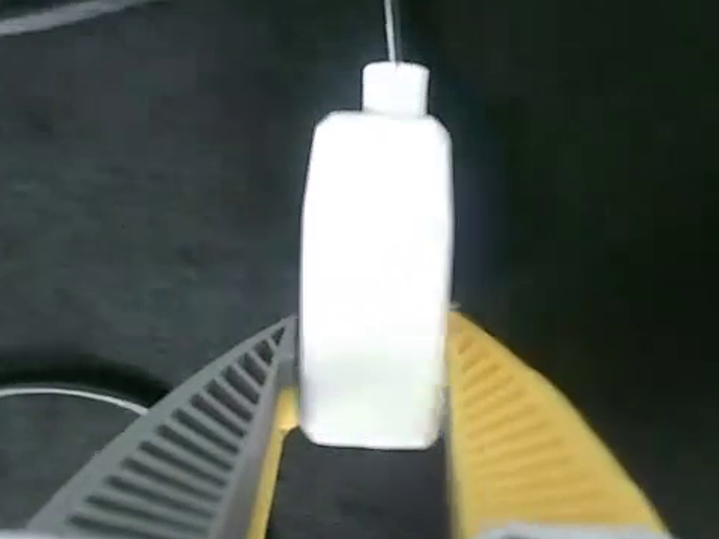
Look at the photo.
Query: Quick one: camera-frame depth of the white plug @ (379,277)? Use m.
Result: Around 0.108 m.
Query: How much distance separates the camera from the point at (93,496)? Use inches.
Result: Around 3.4 in.
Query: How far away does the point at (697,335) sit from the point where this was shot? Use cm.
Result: Around 13.6 cm.
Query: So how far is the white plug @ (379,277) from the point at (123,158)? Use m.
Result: Around 0.049 m.
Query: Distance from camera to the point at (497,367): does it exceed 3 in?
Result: Yes.
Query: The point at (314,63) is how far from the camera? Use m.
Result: Around 0.108 m.
